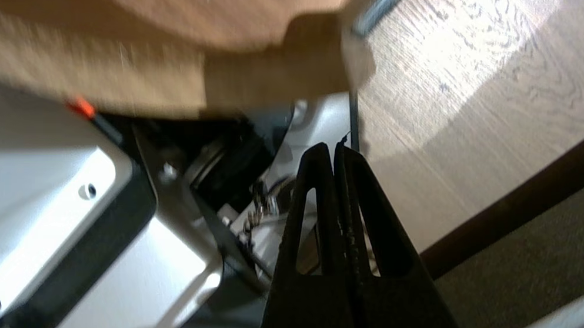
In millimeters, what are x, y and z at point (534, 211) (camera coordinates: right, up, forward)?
(431, -85, 669)

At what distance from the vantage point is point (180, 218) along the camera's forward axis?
228 millimetres

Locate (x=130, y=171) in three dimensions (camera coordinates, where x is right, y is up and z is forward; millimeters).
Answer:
(-102, -5, 236)

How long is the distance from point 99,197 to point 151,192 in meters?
0.03

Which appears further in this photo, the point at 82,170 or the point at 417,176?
the point at 417,176

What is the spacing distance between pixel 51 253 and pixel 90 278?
3.0 centimetres

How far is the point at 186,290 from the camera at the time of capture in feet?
0.71

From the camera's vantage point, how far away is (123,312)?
226mm

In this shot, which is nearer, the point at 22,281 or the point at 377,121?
the point at 22,281

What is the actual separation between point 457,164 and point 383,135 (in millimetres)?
142

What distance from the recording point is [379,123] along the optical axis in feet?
2.31

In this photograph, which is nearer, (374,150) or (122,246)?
(122,246)

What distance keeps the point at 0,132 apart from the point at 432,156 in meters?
0.65

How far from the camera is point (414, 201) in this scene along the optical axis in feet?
2.37

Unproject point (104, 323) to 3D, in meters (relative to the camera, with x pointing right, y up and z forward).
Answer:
(-0.114, -0.097, 0.228)

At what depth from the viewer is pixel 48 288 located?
0.773ft

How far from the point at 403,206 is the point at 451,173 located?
0.352 feet

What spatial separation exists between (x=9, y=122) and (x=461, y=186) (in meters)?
0.68

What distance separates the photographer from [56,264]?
0.23m

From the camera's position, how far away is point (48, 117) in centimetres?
21.5

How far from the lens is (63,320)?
23.4cm
